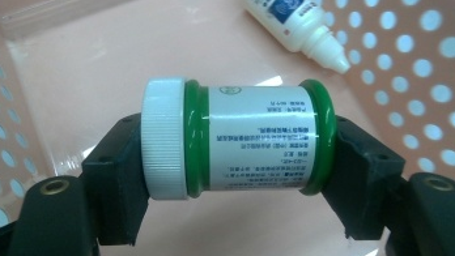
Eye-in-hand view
- What's the real length of the white cap at <162, 123>, longest dimension in mm? Digits only.
= 40
- Which one is more distant from the lens: the small white bottle or the white cap at <162, 123>?
= small white bottle
- How wide does the hand have to open to take the white cap at <162, 123> in mm? Digits only.
= 13
